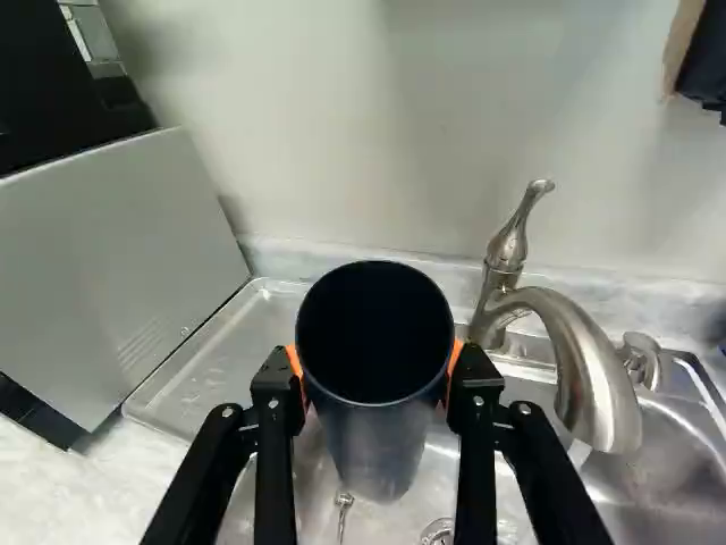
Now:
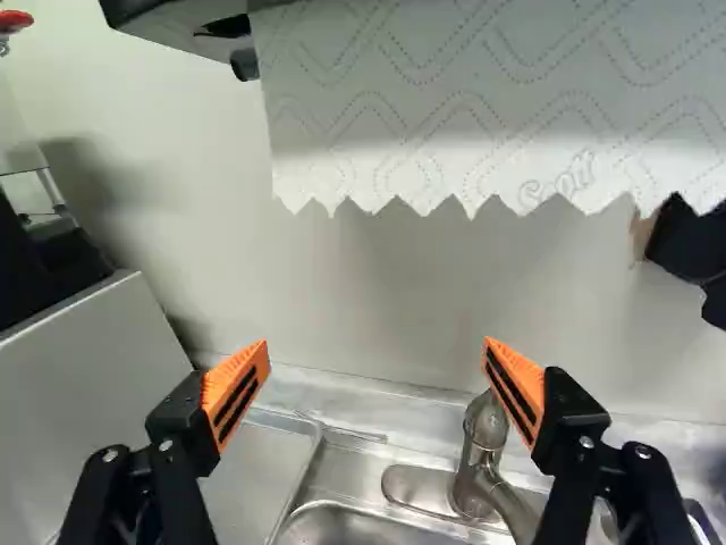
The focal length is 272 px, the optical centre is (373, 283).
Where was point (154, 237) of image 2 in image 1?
[192, 102]
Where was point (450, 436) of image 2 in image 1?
[466, 298]
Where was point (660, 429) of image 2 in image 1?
[666, 286]
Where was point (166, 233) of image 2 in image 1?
[203, 96]
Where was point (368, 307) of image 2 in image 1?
[398, 167]
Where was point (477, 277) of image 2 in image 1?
[508, 122]
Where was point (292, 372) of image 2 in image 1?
[325, 248]
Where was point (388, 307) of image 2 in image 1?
[418, 165]
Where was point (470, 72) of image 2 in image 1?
out of view
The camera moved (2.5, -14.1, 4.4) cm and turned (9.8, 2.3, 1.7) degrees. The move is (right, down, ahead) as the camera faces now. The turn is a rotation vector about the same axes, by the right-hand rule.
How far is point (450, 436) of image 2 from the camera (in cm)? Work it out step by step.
In image 1: (466, 298)
Lens distortion: small
Without the rotation = (466, 298) rotated by (-9.8, -2.3, -1.7) degrees = (457, 342)
Shift in y = 342 - 436 = -94 px
Pixels from centre = 342 - 283 = 59 px
Depth = (focal length * move down - pixels from centre * move ahead) / shift = (272 * (-14.1) - 59 * 4.4) / (-94) = (-3835.2 - 259.6) / (-94) = -4094.8 / (-94) = 43.6 cm
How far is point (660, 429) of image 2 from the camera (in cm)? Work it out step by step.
In image 1: (666, 286)
Lens distortion: too large to triangulate
Depth ≈ 35.5 cm
